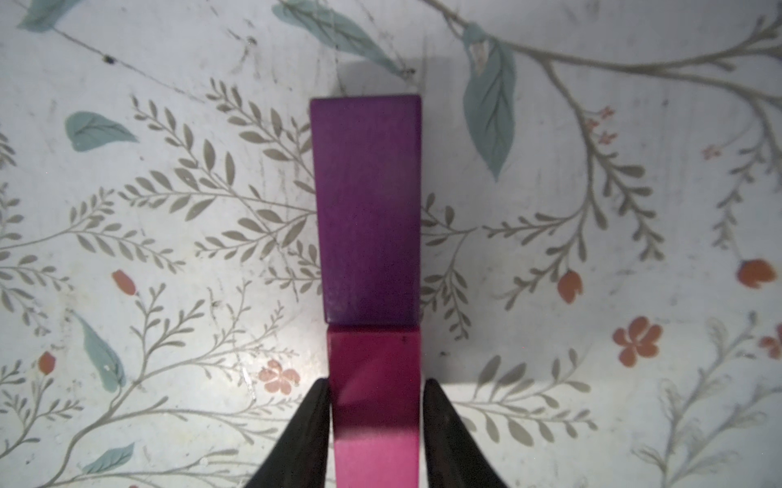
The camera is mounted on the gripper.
(1) The purple block located at [367, 212]: still ahead of the fingertips after they advance 18 mm in the direction they face? Return a boolean.
Solution: False
(2) How distant is the pink block located at [375, 358] from the gripper fingertips in millimetres?
Solution: About 21 mm
(3) In the picture from the camera on the wrist, what's the up/down difference between the purple block located at [367, 212] and the gripper's direction line in millimetres?
Solution: 60 mm up
